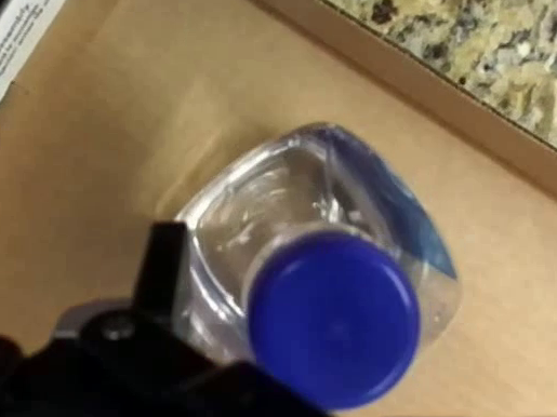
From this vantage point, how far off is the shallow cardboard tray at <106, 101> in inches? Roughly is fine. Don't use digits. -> twelve inches
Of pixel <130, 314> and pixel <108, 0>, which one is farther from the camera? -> pixel <108, 0>
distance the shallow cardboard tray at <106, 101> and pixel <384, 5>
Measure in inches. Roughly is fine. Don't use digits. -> five inches
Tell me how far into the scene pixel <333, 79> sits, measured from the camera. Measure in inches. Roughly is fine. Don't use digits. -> twelve inches
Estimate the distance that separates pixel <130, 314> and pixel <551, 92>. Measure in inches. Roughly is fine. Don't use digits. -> ten inches
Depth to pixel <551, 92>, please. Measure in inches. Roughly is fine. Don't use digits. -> thirteen inches
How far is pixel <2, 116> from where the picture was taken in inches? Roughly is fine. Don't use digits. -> twelve inches
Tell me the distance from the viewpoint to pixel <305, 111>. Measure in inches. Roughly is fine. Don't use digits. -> twelve inches
